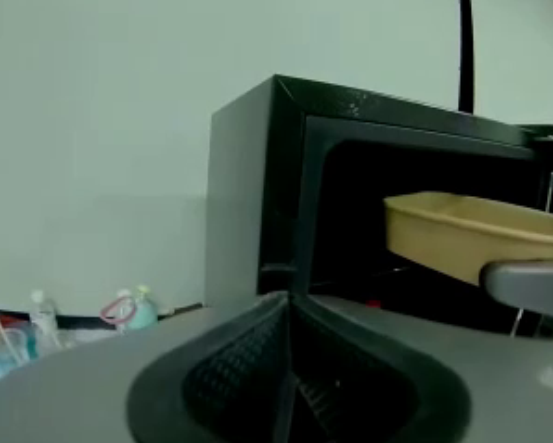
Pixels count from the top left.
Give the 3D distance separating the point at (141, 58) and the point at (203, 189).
13.8in
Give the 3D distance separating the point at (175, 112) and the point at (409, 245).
22.9in
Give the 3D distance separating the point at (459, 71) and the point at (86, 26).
49.2in
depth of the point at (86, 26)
18.4in
